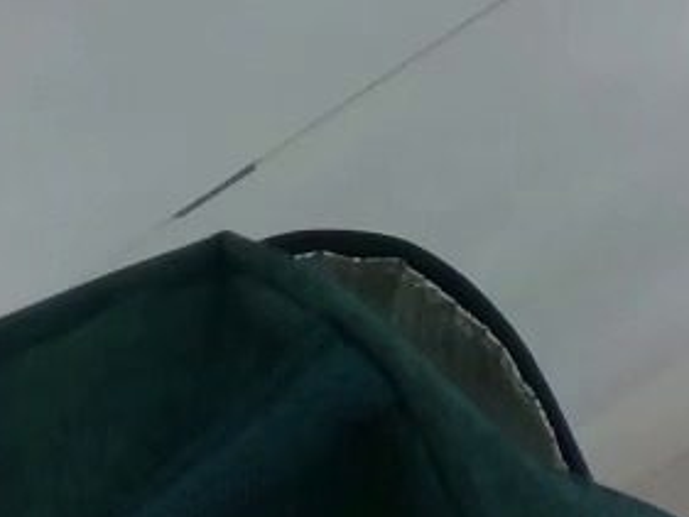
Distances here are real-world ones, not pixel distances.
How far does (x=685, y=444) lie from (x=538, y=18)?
1071 millimetres

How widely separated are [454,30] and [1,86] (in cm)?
22.4

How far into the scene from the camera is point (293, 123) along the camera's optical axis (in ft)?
2.218

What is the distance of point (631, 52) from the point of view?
788 millimetres

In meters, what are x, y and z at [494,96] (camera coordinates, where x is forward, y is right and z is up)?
(0.754, 0.075, 0.081)

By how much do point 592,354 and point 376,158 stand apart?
1.698ft

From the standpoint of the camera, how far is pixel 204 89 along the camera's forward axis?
618 mm

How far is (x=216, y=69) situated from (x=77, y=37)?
0.255 feet

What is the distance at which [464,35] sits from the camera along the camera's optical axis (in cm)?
68.9

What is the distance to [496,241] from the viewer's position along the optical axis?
91.2cm

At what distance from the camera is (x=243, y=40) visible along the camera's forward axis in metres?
0.604

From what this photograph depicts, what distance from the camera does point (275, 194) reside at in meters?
0.723

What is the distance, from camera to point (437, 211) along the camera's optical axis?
2.738 ft

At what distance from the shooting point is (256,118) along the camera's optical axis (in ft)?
2.153

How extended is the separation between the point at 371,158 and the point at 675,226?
379 millimetres

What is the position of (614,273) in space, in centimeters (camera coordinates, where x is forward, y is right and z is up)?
(107.0, 18.9, -1.0)

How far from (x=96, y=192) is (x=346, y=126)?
129 millimetres

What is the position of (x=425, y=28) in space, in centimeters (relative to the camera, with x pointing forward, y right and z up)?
(66.5, 3.6, 10.3)

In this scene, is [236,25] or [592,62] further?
[592,62]
